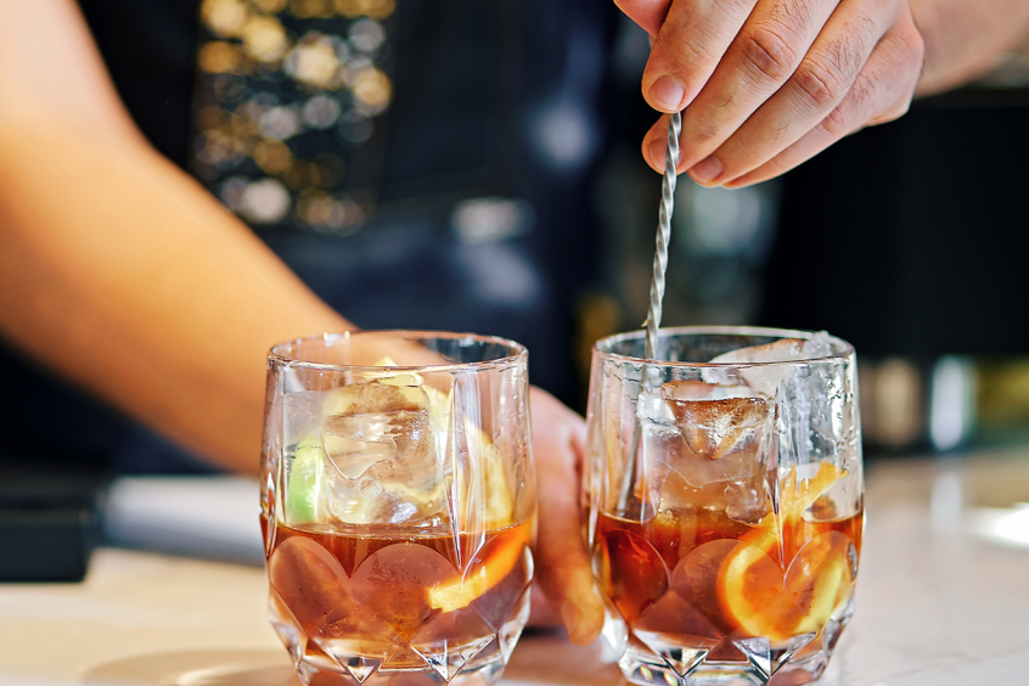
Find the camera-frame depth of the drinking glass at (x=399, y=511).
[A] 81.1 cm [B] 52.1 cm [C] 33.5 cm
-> B
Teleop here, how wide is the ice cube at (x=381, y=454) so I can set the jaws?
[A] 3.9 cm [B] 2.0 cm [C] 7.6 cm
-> A
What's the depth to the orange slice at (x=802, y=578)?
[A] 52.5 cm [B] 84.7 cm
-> A
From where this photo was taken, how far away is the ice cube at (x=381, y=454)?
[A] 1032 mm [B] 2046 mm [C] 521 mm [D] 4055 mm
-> C
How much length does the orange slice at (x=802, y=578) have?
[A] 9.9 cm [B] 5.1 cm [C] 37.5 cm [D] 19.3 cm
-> B
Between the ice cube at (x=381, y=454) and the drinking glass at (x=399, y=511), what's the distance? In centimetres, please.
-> 1.6 cm
